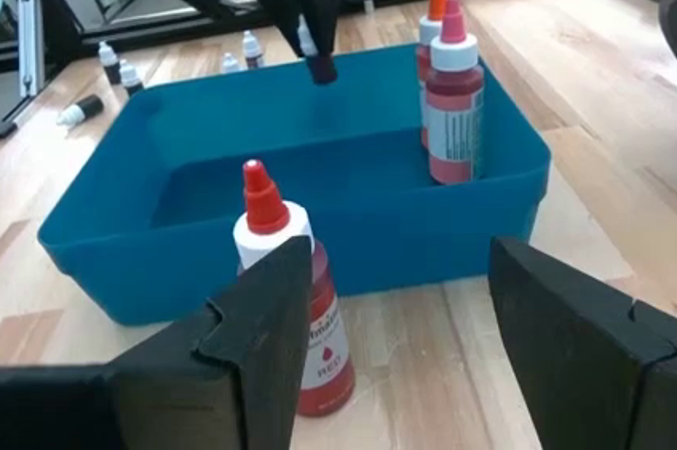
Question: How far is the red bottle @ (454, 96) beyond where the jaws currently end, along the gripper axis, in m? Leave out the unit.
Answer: 0.209

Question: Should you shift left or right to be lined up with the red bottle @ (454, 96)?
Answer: right

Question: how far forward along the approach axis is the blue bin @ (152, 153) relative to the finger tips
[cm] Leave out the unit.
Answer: 27.6

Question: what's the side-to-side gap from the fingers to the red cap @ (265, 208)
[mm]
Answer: left 38

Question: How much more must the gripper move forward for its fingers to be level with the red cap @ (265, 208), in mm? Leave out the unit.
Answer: 60

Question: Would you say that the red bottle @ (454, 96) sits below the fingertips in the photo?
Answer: no

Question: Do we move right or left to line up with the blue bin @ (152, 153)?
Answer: left

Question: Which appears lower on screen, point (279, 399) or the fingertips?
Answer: point (279, 399)

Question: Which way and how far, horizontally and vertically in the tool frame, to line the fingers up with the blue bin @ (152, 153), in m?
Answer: left 0.159, then down 0.075

